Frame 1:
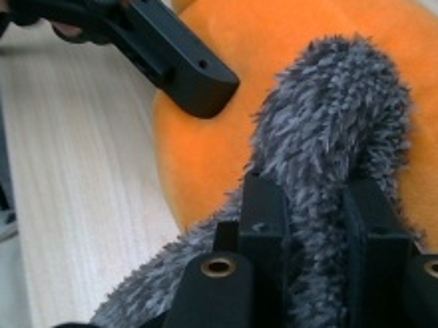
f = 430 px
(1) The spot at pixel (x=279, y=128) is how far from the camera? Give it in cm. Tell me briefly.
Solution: Close to 9.3 centimeters.
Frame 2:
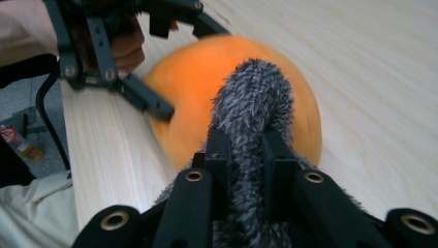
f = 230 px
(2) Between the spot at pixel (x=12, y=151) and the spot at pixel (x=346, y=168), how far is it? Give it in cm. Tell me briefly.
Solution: It comes to 52.7 centimeters.
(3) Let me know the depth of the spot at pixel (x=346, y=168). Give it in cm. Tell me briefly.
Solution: 19.4 centimeters, roughly.
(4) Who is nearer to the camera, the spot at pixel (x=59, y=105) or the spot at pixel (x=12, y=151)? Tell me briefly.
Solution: That would be the spot at pixel (x=12, y=151).
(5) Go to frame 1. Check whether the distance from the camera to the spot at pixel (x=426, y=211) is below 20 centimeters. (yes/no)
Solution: yes
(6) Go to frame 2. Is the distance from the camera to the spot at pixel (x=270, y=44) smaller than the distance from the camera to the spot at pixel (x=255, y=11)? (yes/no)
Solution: yes
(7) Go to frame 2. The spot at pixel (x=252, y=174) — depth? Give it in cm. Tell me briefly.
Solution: The camera is 8.0 centimeters from the spot at pixel (x=252, y=174).
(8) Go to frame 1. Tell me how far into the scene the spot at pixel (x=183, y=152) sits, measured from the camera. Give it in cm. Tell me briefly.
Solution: It's 13.0 centimeters away.
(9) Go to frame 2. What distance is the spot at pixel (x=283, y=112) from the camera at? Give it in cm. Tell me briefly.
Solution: Estimated at 9.8 centimeters.
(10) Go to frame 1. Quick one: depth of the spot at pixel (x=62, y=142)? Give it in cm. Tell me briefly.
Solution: Its depth is about 26.3 centimeters.
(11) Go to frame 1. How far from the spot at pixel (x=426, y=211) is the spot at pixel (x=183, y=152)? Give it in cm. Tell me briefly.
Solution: ~6.9 centimeters
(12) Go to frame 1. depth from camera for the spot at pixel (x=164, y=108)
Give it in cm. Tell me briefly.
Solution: That's 13.5 centimeters.
